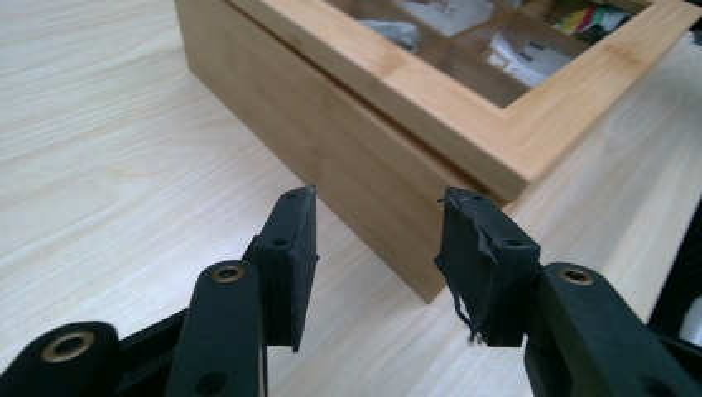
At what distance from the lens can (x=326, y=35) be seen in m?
0.14

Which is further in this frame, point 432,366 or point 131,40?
point 131,40

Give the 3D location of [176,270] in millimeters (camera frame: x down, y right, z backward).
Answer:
(34, -82, -168)

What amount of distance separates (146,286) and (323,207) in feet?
0.31

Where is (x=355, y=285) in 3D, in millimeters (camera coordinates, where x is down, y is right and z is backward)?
(43, 2, -177)

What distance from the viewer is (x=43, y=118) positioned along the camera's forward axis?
0.700ft

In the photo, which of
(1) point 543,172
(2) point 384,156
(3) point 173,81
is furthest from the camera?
(3) point 173,81

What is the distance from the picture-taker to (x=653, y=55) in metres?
0.17

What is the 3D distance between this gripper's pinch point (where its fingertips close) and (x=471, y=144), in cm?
3.8

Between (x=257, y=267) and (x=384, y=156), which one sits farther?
(x=384, y=156)

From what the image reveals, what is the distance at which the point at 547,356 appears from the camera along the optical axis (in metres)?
0.07

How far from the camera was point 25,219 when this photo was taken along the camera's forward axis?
173 mm

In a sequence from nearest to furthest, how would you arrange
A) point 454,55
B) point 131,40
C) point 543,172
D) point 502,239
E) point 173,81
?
point 502,239, point 543,172, point 454,55, point 173,81, point 131,40

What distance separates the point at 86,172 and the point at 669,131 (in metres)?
0.43

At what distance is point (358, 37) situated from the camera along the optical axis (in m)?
0.14

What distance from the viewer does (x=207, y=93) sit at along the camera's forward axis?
0.25 m

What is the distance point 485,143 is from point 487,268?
5.3 cm

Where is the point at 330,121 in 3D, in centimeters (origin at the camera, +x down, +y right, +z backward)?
(-3.5, -0.9, -16.2)

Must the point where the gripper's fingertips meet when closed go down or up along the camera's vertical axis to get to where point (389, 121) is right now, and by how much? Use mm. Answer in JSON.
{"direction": "up", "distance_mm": 37}

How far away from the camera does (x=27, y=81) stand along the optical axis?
0.754ft

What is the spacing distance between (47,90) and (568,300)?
0.980 ft

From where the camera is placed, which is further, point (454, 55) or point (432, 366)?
point (454, 55)

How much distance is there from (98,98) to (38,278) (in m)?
0.13

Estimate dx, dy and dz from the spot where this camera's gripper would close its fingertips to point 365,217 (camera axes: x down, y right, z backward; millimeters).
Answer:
(2, -3, -66)

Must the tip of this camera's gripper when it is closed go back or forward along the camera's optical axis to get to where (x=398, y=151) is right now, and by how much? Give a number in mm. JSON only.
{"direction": "forward", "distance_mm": 25}

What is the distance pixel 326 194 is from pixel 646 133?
280mm

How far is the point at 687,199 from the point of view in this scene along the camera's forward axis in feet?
0.82
